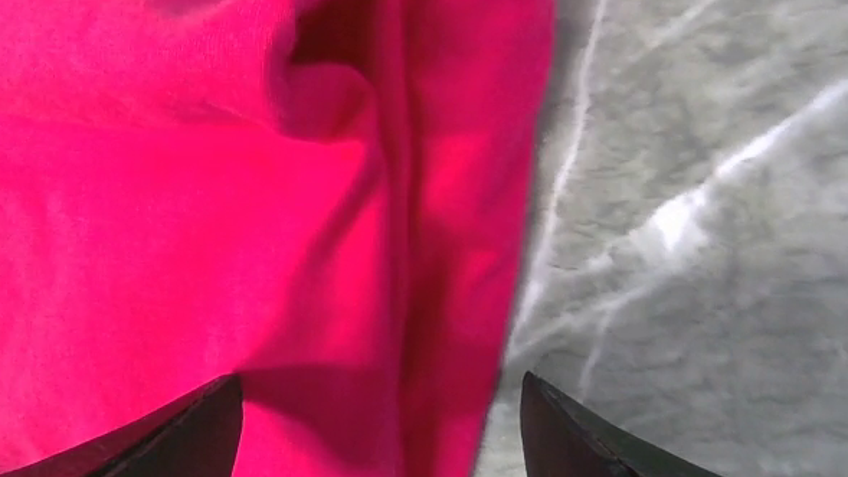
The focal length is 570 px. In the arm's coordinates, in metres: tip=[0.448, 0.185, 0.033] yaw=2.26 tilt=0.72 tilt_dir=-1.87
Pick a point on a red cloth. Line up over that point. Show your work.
Red cloth: at (196, 177)
Where the gripper would land: (378, 388)
Offset right in the picture ≈ -0.046 m
Offset up in the picture ≈ 0.055 m
Picture right, in the arm's axes = (cos(yaw), sin(yaw)) = (cos(2.26), sin(2.26)) = (-0.636, 0.772)
Picture up, in the arm's axes = (-sin(yaw), cos(yaw)) = (-0.772, -0.636)
Move = offset right × picture right + offset up × picture up = -0.046 × (-0.636, 0.772) + 0.055 × (-0.772, -0.636) = (-0.013, -0.070) m
Target = tip + move = (0.448, 0.185) + (-0.013, -0.070) = (0.435, 0.115) m
Distance to move = √((-0.013)² + (-0.070)²) = 0.071 m
Lined up before the move (within 0.02 m)? 0.071 ≥ 0.02, so no
